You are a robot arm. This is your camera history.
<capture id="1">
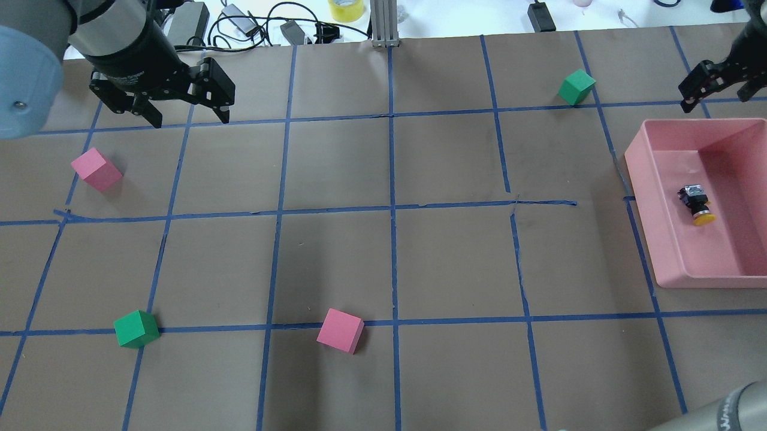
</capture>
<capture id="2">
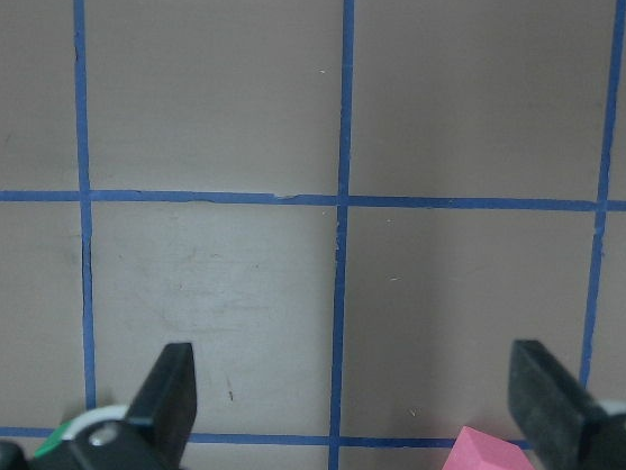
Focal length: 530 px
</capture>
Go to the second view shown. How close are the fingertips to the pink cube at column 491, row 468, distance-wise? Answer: 364 millimeters
